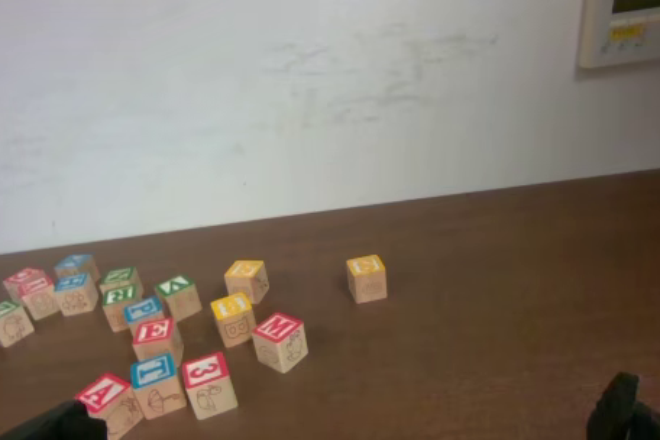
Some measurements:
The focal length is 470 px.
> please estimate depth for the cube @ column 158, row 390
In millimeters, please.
about 328 millimeters
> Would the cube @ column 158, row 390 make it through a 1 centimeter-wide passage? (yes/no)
no
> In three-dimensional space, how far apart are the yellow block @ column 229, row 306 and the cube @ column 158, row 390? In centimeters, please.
about 9.6 centimeters
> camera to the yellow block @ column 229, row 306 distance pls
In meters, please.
about 0.400 meters
